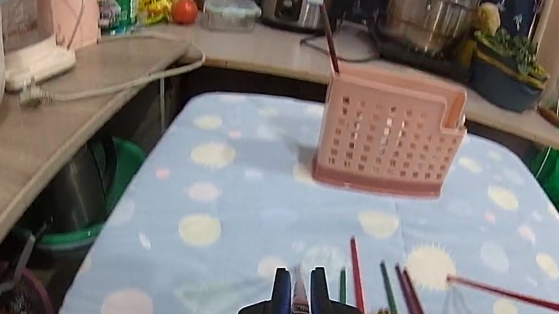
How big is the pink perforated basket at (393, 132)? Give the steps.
True size ≈ 16.1 cm
Edge pixels: (380, 193), (404, 73)
Apparent size = √((404 - 380)² + (193 - 73)²) = 122 px
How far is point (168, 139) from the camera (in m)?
0.473
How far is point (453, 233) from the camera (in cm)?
40.2
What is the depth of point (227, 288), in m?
0.300
